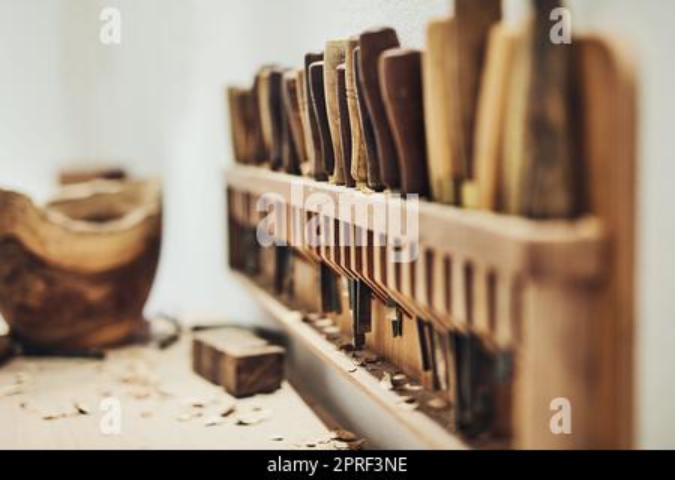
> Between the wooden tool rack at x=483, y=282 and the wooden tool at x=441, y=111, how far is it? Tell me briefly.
~4.9 inches
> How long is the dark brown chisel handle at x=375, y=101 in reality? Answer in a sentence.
I'd put the dark brown chisel handle at x=375, y=101 at 4.8 inches.
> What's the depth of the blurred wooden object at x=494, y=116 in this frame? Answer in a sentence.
It's roughly 34.4 inches from the lens.
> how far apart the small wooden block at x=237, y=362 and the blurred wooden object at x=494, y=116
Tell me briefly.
Looks like 22.7 inches.
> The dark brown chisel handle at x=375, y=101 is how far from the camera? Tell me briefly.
About 40.1 inches from the camera.
